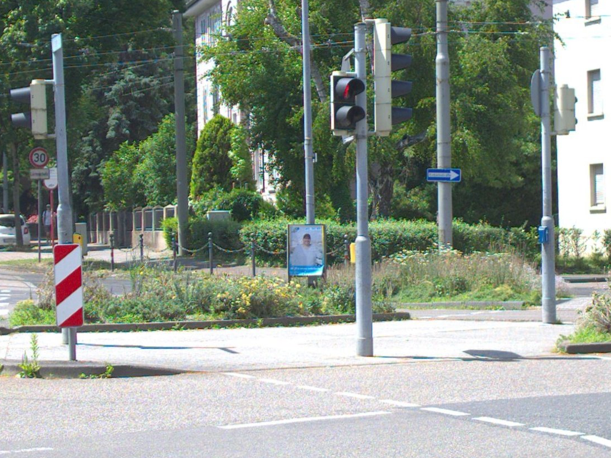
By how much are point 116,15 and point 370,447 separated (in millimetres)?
43460

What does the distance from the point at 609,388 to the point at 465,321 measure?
343 inches

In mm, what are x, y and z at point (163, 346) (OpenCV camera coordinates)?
(-1532, 1263, 20566)

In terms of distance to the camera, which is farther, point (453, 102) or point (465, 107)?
point (453, 102)

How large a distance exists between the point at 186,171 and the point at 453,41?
960 inches

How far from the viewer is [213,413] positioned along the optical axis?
1401cm

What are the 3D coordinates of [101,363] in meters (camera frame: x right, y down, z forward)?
(-1.86, 1.22, 17.36)

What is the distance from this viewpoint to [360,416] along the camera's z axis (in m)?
13.8

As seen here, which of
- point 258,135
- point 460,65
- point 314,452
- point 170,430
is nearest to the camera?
point 314,452

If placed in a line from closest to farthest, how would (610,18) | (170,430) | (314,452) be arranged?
(314,452), (170,430), (610,18)

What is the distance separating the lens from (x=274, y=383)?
53.9 feet

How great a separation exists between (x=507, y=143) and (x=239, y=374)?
103 feet

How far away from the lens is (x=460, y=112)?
45.3 m

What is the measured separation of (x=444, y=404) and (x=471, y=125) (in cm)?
3383

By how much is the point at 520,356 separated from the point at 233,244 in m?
35.9

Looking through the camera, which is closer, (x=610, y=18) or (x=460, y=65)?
(x=460, y=65)

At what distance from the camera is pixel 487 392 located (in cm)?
1549

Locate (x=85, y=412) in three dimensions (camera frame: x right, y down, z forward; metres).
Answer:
(-1.62, 1.35, 14.05)

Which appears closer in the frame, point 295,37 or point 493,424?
point 493,424

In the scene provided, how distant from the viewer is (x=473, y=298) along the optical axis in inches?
1185

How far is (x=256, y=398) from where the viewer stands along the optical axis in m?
15.1

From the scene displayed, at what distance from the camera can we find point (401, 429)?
13.0 metres

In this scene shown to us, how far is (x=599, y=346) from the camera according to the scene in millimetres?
19604
